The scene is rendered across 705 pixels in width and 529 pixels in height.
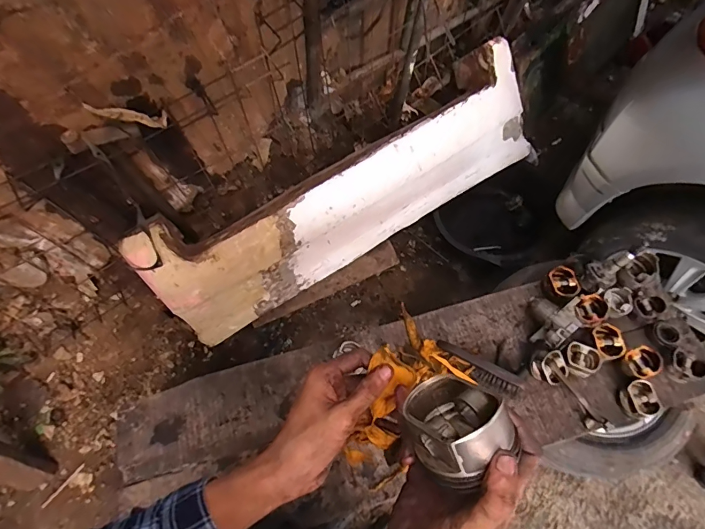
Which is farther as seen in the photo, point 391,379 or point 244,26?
point 244,26

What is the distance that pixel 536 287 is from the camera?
0.961 metres

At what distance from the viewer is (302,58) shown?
113.2 centimetres

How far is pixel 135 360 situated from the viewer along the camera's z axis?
1.336 m

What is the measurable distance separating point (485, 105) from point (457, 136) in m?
0.144

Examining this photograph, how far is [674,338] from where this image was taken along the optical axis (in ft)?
2.938

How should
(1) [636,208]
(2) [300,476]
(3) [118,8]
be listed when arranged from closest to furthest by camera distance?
(2) [300,476]
(3) [118,8]
(1) [636,208]

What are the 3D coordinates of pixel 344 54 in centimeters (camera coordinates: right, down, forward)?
(-2.5, -67.1, 129.3)

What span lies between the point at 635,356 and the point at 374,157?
832 mm

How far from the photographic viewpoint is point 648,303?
0.928m

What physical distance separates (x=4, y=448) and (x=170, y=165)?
0.854 metres

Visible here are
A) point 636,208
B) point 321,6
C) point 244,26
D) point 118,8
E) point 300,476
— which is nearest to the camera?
point 300,476

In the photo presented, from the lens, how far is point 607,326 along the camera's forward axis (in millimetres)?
894

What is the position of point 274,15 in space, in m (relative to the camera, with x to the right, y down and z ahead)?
(-0.178, -0.565, 0.916)

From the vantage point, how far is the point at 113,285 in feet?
4.370

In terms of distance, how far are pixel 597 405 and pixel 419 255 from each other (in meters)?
0.798

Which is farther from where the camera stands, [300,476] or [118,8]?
[118,8]

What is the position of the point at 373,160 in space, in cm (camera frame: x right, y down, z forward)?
(6.4, -31.4, 122.4)

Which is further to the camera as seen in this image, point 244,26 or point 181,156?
point 181,156

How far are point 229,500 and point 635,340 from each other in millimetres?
958

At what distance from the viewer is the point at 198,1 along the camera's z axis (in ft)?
2.562

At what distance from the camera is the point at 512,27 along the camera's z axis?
1.570 m

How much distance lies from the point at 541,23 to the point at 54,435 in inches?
82.93
